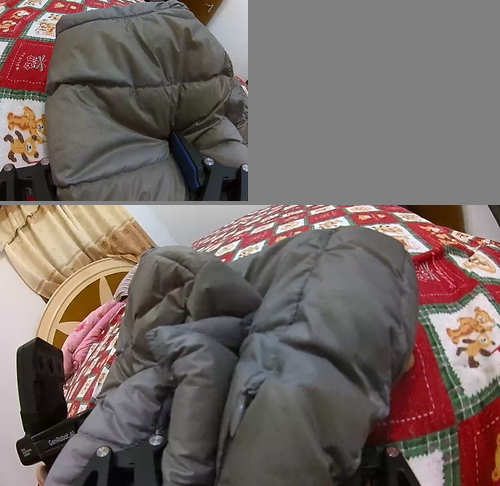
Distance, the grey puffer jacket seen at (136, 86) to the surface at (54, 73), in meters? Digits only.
0.062
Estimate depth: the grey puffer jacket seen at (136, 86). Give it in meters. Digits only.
0.097
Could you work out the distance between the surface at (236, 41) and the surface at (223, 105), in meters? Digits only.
1.960
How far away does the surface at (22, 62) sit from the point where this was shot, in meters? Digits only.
0.139
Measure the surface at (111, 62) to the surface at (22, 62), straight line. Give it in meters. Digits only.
0.126
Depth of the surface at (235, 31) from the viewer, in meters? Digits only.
1.290
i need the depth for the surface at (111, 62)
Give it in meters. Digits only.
0.095
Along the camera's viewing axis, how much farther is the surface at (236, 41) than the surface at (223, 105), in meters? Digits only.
1.187
